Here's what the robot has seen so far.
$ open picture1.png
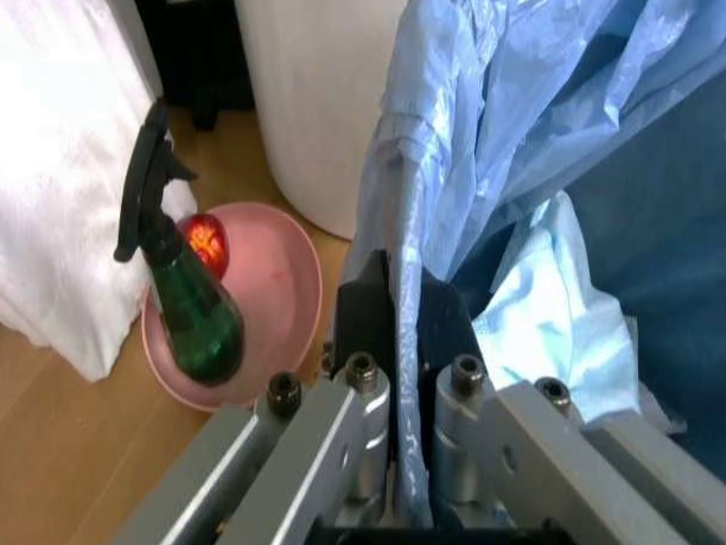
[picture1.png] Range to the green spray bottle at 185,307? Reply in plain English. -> The green spray bottle at 185,307 sits about 383 mm away.
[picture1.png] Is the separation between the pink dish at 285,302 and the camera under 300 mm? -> Nope.
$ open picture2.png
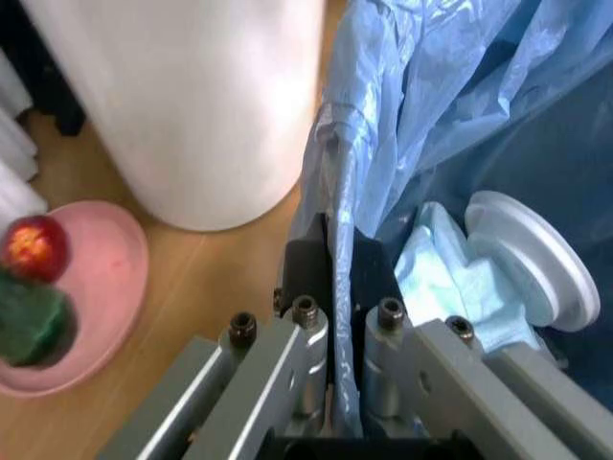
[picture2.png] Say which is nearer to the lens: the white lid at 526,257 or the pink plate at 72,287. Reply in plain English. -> Closer: the white lid
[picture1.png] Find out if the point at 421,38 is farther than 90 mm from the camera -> Yep.
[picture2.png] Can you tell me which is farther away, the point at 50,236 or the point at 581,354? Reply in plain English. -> the point at 50,236
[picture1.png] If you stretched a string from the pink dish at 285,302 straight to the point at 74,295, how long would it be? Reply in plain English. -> The distance is about 231 mm.
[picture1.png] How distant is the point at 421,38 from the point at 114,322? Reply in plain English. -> My estimate is 474 mm.
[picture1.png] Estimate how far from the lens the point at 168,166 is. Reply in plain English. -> Approximately 332 mm.
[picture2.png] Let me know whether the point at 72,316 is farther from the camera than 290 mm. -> Yep.
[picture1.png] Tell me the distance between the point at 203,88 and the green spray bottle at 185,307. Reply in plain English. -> Around 381 mm, point to point.
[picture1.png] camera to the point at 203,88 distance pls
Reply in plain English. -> 647 mm from the camera.
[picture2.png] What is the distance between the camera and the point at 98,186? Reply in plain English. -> It's about 545 mm away.
